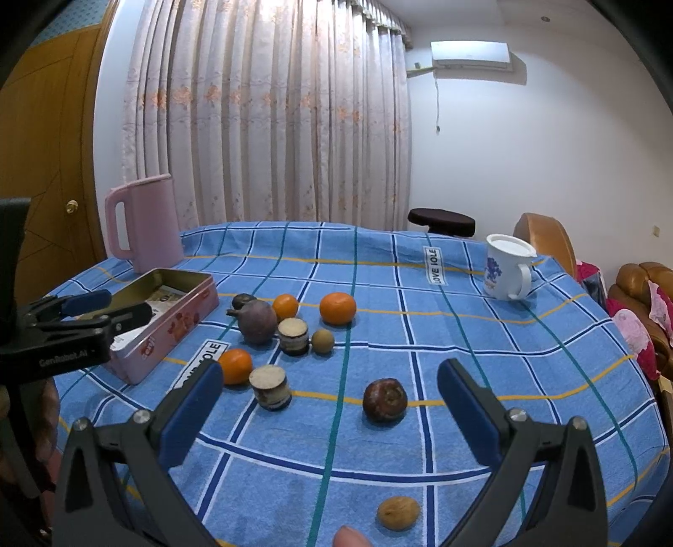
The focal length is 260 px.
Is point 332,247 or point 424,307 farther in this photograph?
point 332,247

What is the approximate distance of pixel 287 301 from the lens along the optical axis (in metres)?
0.328

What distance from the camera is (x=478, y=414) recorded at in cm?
7.0

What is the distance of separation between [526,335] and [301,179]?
1471 millimetres

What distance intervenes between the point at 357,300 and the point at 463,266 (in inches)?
9.62

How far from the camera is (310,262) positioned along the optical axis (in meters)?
0.510

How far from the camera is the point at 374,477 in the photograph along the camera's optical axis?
14.8cm

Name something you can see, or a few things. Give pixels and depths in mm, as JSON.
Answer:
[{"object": "dark brown fruit", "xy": [385, 399], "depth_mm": 193}, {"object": "open tin", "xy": [181, 314], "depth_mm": 289}, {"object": "oranges", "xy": [337, 308], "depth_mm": 318}]

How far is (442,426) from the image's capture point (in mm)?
182

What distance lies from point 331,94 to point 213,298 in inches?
66.85

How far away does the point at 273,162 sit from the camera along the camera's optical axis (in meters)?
1.336

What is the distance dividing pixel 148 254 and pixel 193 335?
31.6 centimetres

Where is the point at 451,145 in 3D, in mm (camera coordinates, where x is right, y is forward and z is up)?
(1224, 2067, 1417)

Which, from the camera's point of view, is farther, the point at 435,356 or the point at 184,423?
the point at 435,356

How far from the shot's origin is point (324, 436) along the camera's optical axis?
7.17 inches

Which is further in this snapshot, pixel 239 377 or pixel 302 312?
pixel 302 312

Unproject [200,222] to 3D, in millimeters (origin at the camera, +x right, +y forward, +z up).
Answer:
(-631, 1129, 324)

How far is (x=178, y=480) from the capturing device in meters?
0.129
